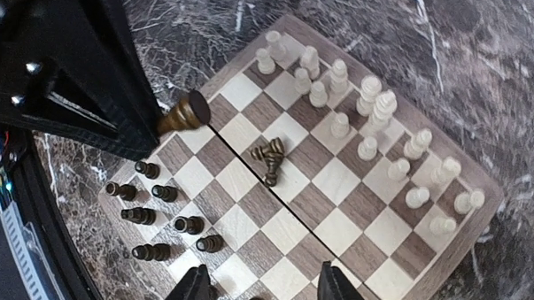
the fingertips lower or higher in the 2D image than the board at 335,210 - Lower.
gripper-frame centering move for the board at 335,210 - 5.8 cm to the right and 7.6 cm down.
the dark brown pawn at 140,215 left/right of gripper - Left.
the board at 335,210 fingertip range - 15.6 cm.
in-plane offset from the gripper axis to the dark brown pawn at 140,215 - 10.7 cm to the left and 8.6 cm down.
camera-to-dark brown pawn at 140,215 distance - 24.1 cm.
